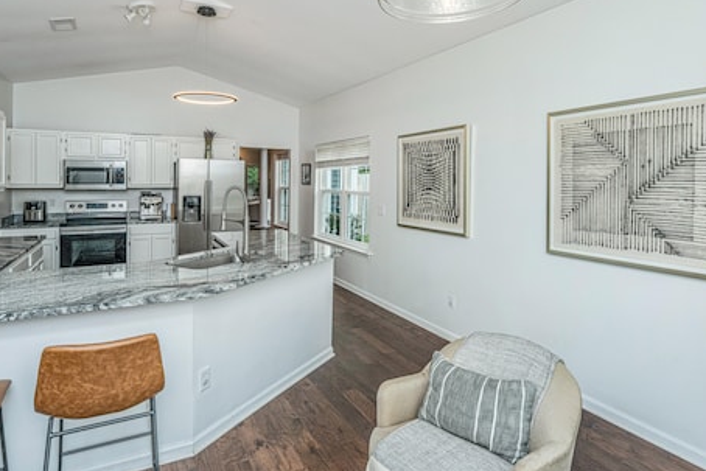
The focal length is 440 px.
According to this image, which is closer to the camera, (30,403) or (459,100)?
(30,403)

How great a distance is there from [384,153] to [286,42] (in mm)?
1641

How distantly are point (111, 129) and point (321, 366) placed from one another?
16.1 feet

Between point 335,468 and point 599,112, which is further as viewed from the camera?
point 599,112

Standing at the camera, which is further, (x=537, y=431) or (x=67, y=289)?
(x=67, y=289)

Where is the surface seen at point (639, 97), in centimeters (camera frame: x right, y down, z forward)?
(169, -82, 268)

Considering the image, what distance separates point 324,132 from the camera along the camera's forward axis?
260 inches

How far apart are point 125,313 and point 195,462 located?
895mm

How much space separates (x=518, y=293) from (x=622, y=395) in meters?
0.94

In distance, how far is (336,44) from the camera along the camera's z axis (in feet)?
14.5

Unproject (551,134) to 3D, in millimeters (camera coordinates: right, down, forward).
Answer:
(1395, -722, 3186)

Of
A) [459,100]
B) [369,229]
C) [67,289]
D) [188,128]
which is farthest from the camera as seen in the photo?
[188,128]

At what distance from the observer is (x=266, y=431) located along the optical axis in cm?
271

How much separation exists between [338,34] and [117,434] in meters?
3.67

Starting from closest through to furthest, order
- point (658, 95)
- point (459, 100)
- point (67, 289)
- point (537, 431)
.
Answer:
point (537, 431), point (67, 289), point (658, 95), point (459, 100)

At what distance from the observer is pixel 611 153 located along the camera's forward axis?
2.84 m

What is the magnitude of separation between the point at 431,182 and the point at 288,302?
1.98 m

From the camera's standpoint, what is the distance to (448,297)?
4285mm

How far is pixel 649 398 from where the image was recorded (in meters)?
2.76

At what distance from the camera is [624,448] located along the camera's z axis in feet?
8.81

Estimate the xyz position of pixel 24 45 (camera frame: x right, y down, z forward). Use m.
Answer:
(-3.32, -1.92, 4.20)

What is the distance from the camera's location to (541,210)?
10.9 ft

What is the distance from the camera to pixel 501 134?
142 inches
